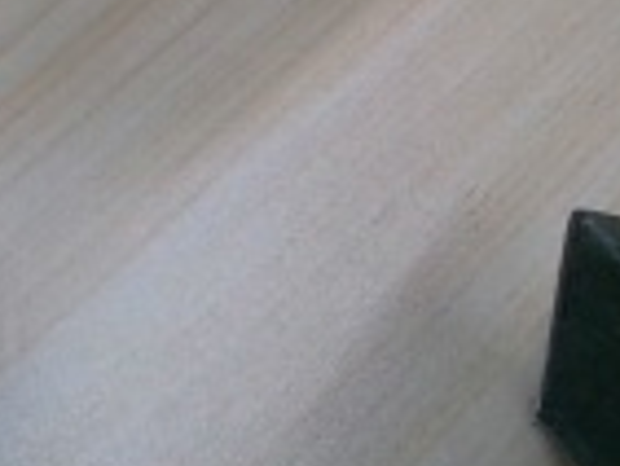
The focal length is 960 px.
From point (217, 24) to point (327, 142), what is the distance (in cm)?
2.3

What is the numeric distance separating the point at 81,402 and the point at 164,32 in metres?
0.05

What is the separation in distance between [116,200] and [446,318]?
41mm

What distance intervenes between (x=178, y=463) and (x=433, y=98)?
5.9 centimetres

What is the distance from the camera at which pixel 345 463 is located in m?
0.10

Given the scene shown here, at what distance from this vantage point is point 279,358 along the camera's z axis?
0.359ft

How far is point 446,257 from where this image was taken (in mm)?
119

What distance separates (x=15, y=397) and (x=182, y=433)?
0.061ft

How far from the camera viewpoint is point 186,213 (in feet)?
0.38

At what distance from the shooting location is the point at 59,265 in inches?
4.32

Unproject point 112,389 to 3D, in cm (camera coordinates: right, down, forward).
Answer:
(-2.2, 1.7, 10.4)

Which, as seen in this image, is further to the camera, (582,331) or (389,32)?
(389,32)

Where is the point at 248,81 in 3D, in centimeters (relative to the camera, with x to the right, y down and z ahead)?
(-0.9, -2.0, 12.7)

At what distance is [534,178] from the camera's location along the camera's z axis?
0.416 ft

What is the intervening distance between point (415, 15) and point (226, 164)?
0.120 ft

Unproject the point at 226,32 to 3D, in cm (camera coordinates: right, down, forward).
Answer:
(-1.2, -2.7, 13.0)

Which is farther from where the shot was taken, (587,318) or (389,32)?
(389,32)

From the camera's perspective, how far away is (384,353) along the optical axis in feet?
0.37

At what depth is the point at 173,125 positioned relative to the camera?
12.2 centimetres

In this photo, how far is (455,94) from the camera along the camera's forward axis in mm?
131
